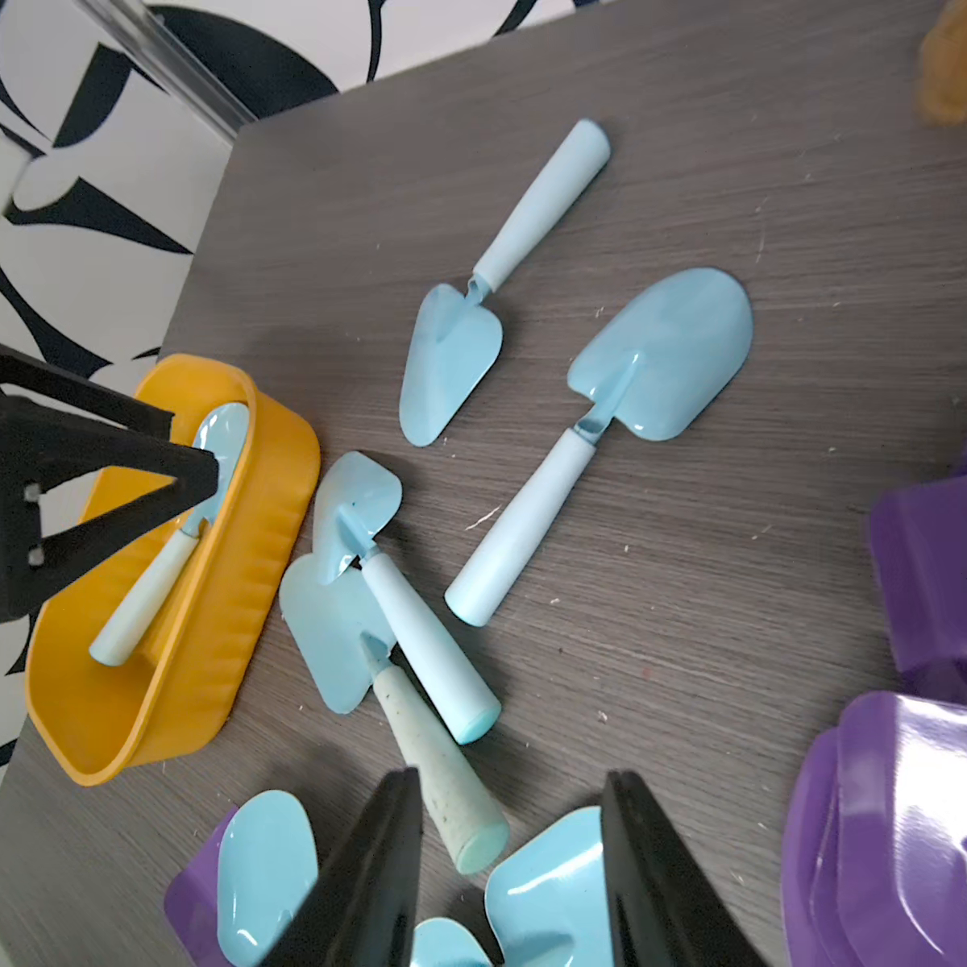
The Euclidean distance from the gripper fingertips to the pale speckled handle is 6.2 in.
